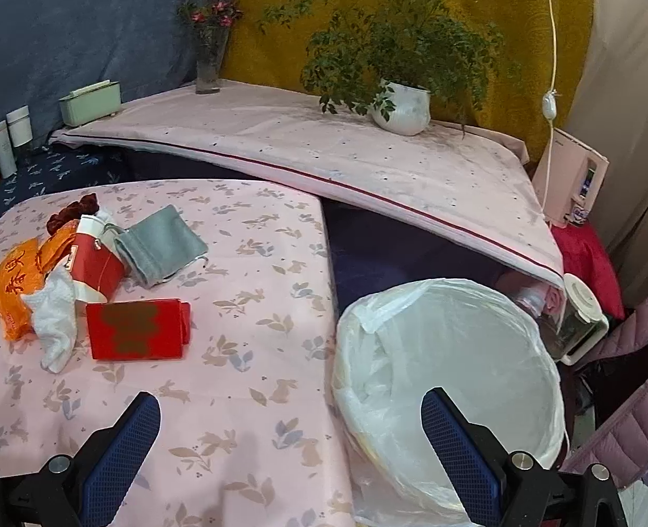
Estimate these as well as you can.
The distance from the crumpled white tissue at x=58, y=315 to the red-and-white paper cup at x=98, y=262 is 71 mm.
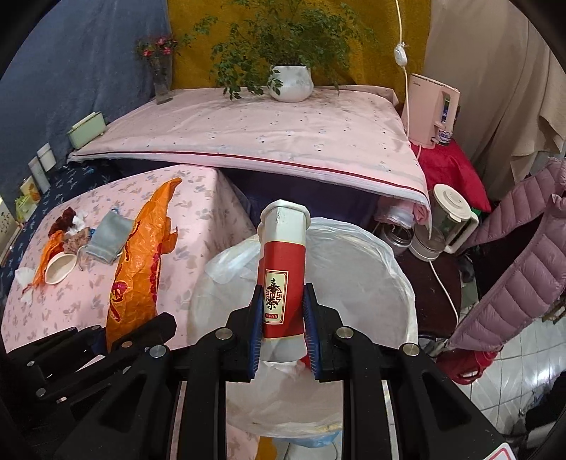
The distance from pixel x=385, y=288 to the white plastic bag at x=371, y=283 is 28 mm.
